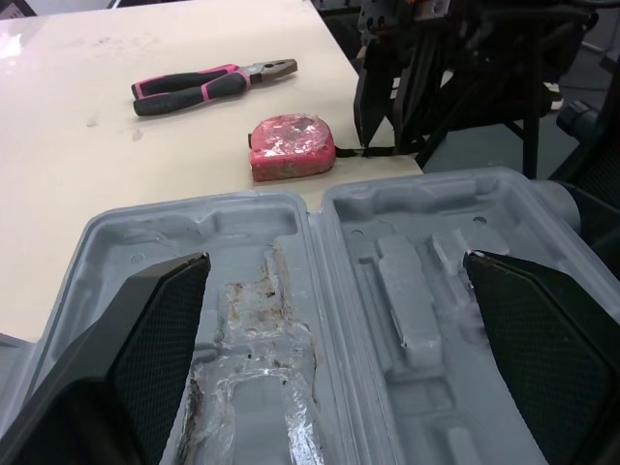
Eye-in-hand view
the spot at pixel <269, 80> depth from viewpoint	36.7 centimetres.
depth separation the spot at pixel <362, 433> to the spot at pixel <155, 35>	35.5 centimetres.
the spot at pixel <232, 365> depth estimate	16.1 centimetres.
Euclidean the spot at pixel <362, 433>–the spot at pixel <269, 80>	32.3 centimetres.
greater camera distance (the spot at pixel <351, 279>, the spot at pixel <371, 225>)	The spot at pixel <371, 225>.
